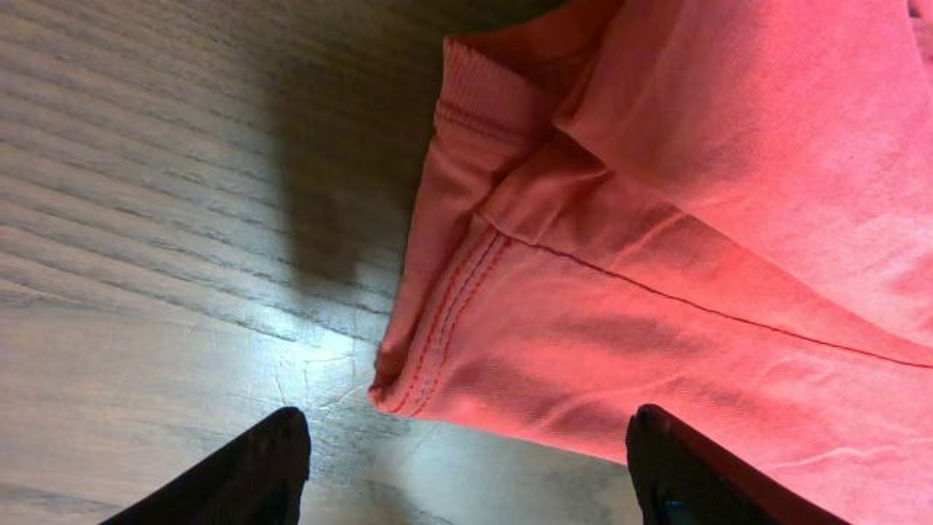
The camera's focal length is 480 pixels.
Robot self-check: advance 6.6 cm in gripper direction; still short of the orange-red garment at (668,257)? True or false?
False

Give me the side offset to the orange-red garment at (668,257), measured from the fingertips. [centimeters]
5.8 cm to the right or so.

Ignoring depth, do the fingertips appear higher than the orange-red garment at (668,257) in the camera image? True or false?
False.

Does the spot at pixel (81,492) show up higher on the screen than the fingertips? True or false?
False.

